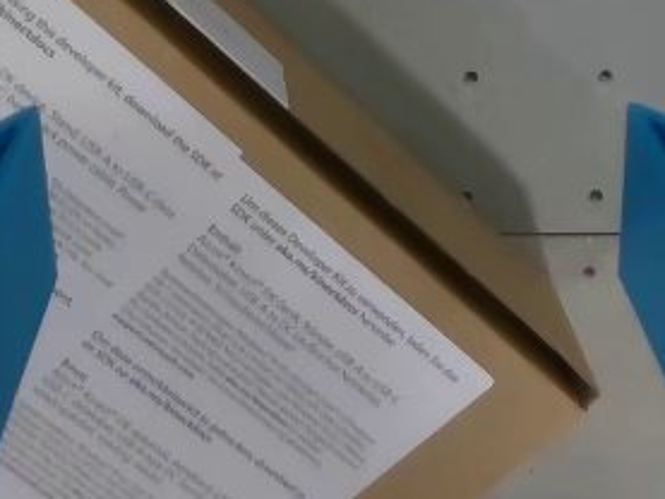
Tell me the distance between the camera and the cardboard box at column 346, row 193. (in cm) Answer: 33.9
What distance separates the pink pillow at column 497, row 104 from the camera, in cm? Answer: Not in the image.
